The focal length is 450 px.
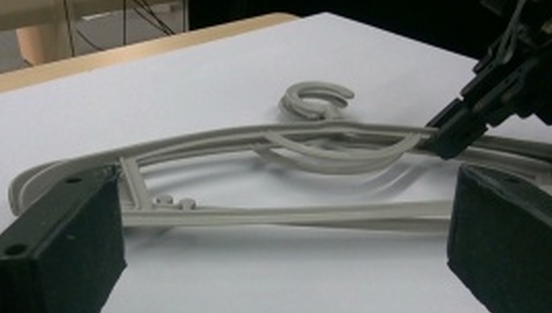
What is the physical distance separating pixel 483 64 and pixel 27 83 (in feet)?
1.445

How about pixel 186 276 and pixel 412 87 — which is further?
pixel 412 87

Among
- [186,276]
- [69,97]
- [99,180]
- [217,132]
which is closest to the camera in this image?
[99,180]

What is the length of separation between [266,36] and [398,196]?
348mm

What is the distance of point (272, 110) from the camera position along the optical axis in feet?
1.391

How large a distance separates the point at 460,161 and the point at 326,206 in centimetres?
12.9

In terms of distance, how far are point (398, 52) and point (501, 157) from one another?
0.275 metres

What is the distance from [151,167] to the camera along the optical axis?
329 mm

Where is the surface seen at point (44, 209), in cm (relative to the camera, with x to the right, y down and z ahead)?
(-4.1, 0.9, 7.6)

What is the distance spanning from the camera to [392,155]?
33.4cm

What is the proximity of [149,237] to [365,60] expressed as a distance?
0.376 metres

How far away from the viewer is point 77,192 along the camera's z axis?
0.083 metres

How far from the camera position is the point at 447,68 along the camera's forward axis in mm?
550

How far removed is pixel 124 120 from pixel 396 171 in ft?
0.761

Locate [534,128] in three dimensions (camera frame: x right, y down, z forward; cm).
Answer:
(24.2, -2.6, 43.1)

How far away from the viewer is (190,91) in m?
0.440

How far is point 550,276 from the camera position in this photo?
74mm

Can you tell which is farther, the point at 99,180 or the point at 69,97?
the point at 69,97

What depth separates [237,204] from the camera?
11.92 inches

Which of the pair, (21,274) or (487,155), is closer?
(21,274)

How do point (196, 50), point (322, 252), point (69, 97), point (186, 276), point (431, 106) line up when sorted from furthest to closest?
point (196, 50)
point (431, 106)
point (69, 97)
point (322, 252)
point (186, 276)

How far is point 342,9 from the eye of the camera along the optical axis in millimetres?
1235

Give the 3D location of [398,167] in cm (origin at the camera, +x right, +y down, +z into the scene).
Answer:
(9.6, 0.9, 35.9)
